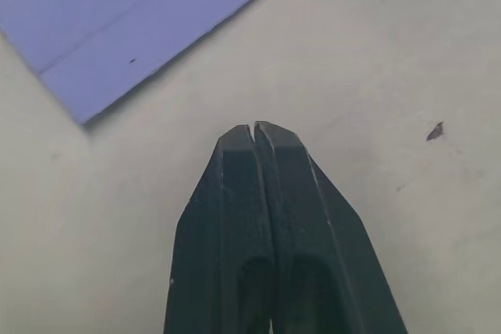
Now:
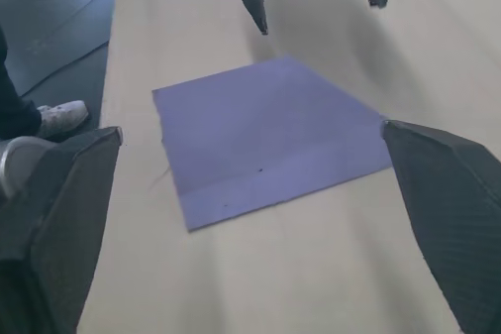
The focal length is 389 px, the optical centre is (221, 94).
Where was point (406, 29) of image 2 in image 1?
out of view
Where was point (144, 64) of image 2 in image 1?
out of view
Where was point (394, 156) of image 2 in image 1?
on the gripper
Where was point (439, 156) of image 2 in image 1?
on the gripper
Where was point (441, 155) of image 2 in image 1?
on the gripper
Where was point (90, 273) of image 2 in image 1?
on the gripper
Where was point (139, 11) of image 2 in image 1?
out of view
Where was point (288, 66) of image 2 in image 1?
out of view
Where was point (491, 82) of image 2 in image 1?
out of view
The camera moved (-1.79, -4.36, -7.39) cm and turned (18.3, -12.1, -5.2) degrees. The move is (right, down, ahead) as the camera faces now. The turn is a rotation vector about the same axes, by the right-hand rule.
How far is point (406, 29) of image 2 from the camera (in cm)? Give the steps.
Match in image 1: out of view, so can't triangulate
Depth by eye ≈ 25.1 cm
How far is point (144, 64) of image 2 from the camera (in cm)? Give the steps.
Match in image 1: out of view, so can't triangulate
Depth by eye ≈ 24.4 cm
